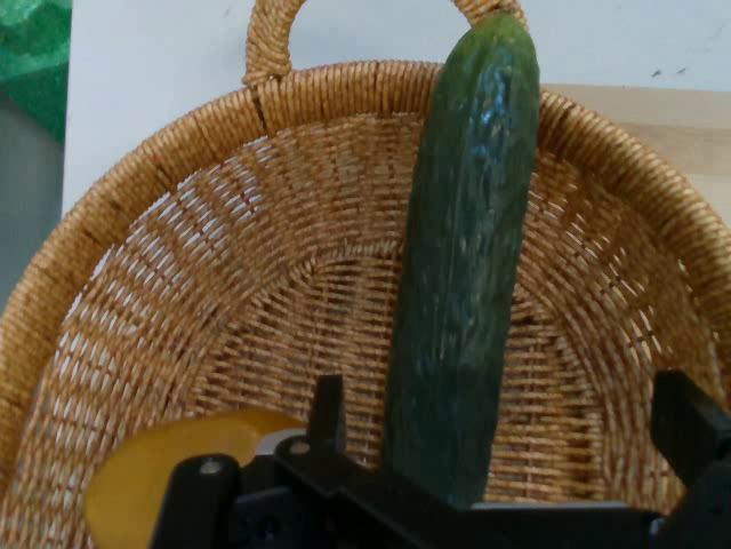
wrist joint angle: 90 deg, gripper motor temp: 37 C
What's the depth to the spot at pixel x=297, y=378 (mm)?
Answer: 293
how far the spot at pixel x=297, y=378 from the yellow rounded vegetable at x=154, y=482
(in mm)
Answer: 80
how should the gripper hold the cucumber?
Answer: Gently, across its middle
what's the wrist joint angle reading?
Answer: 90 deg
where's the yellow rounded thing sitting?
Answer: It's in the wicker basket, to the left of the cucumber.
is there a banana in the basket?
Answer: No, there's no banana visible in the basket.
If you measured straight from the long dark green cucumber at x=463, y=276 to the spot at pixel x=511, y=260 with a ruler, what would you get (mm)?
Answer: 18
